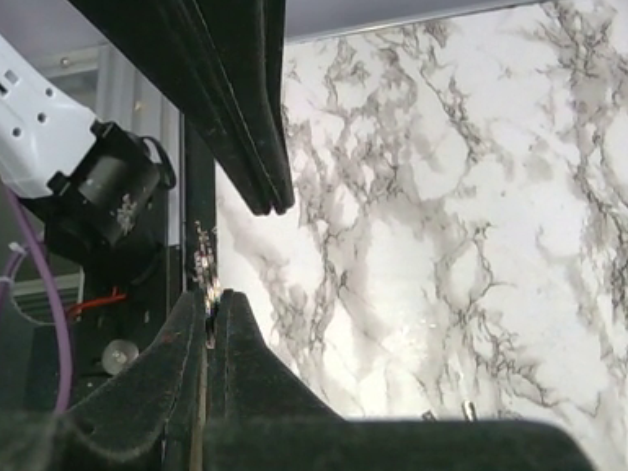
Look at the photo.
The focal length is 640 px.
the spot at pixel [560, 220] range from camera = 52.2 cm
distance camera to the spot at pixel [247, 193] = 16.7 cm
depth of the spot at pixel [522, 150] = 56.2 cm
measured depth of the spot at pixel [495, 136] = 57.3 cm
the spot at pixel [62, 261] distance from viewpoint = 54.0 cm
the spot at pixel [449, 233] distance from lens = 52.5 cm
